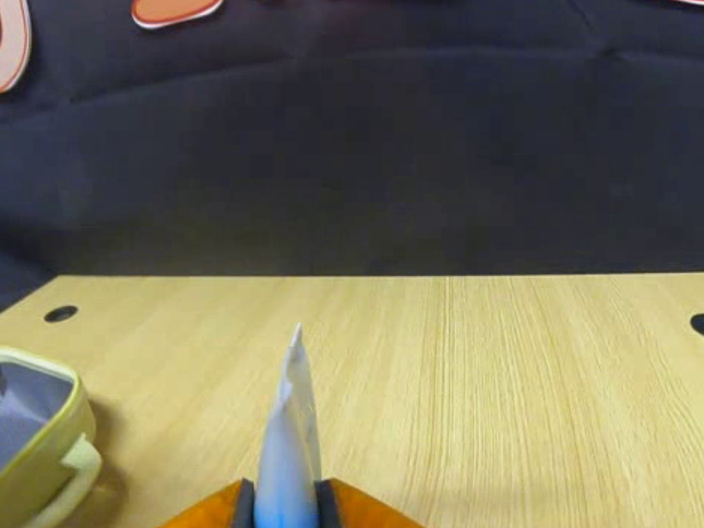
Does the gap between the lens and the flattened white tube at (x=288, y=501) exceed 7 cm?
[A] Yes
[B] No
A
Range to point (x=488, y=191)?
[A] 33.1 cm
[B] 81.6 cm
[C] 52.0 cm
C
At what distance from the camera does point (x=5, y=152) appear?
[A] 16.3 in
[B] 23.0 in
B
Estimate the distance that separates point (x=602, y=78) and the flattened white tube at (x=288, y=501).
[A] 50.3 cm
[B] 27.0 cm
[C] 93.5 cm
A
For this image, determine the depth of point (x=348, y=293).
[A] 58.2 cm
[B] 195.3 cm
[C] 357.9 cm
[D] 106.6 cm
A
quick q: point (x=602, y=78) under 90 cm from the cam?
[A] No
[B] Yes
B
